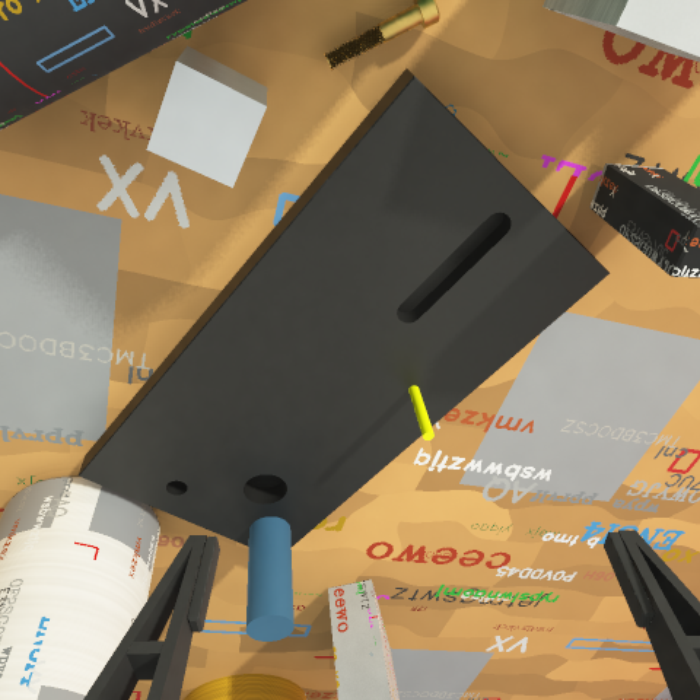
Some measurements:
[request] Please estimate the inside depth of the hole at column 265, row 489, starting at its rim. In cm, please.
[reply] 1 cm.
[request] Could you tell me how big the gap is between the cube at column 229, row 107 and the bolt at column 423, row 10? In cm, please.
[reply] 2 cm.
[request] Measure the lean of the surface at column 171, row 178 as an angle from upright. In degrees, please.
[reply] 90°.
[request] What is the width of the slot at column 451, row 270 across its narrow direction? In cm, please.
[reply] 1 cm.
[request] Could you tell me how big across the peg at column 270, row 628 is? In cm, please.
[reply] 2 cm.
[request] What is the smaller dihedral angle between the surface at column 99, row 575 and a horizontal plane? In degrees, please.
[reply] 90°.
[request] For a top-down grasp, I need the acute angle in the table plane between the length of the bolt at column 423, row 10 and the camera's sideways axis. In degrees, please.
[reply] 25°.
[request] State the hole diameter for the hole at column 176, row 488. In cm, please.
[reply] 1 cm.
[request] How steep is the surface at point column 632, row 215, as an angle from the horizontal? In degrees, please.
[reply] 90°.
